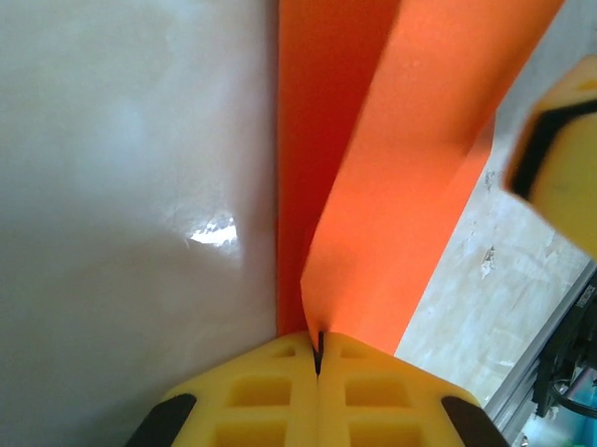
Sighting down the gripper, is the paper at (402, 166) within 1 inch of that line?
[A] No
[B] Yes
[A] No
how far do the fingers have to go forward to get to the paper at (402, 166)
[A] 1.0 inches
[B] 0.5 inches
[A] 1.0 inches
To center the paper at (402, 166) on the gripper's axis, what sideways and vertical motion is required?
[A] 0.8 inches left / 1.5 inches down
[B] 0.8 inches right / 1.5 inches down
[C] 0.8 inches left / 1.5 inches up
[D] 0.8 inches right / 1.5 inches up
[D] 0.8 inches right / 1.5 inches up
